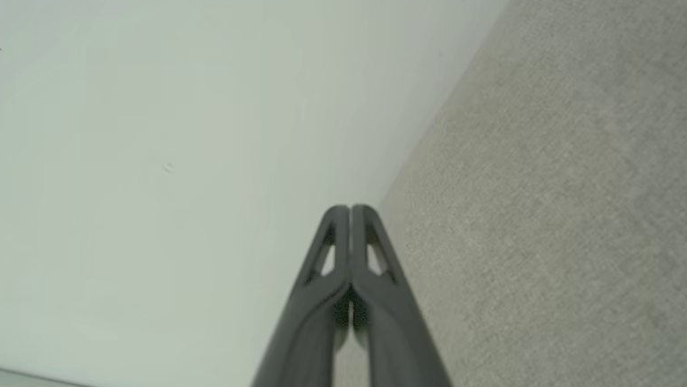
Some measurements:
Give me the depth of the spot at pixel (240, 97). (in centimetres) 59
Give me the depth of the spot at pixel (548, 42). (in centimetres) 27
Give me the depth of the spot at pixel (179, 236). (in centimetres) 72
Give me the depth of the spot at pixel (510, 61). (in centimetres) 31
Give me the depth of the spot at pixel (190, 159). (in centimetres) 64
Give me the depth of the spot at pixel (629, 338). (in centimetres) 16
